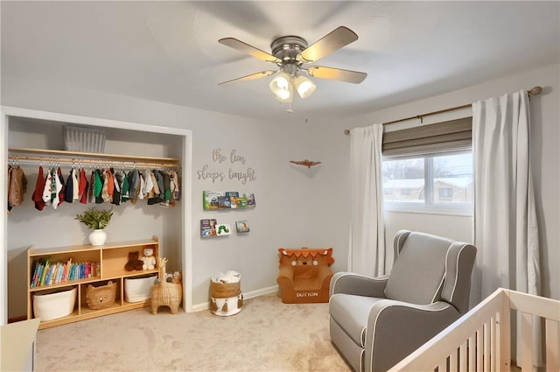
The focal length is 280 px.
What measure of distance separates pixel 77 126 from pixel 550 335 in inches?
156

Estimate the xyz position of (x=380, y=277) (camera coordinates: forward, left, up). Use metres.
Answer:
(2.57, -0.92, -0.85)

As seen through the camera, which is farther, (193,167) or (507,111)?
(193,167)

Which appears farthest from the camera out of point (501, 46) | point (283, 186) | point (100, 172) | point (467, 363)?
point (283, 186)

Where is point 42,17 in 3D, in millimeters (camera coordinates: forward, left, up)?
(1489, 1267, 901)

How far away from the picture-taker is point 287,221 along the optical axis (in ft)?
12.7

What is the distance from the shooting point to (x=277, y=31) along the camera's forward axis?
1.60 meters

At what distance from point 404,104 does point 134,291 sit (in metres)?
3.61

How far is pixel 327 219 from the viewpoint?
12.5 feet

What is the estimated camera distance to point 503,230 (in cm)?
218

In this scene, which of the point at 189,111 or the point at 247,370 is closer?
the point at 247,370

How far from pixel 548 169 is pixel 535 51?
2.84 ft

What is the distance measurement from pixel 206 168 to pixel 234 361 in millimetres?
1950

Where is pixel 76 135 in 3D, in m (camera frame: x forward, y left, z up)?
(2.82, 2.05, 0.51)

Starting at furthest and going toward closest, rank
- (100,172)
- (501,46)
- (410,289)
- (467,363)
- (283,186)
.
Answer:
(283,186) → (100,172) → (410,289) → (501,46) → (467,363)

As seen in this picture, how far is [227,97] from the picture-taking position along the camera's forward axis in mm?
2787

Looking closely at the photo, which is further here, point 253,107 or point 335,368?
point 253,107

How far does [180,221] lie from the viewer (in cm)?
342

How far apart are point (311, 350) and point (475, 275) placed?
1.51 meters

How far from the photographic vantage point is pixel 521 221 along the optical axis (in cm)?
211

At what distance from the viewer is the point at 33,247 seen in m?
2.87

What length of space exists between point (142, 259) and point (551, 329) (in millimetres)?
3524

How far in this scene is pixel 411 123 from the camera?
2.92 m
